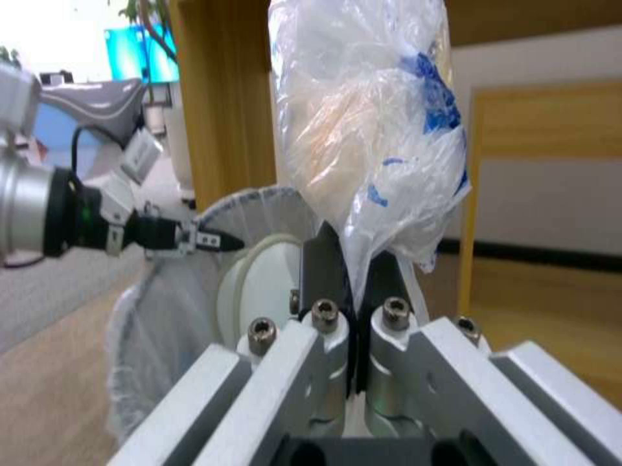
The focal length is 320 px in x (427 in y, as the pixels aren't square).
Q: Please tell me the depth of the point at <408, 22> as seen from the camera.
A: 13.3 centimetres
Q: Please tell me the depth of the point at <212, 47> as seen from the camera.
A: 83.3 centimetres
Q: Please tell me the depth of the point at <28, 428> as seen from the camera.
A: 68.4 centimetres
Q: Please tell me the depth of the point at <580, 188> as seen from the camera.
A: 101.6 centimetres
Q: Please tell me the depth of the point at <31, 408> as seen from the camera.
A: 72.6 centimetres
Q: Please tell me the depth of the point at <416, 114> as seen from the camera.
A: 12.5 centimetres
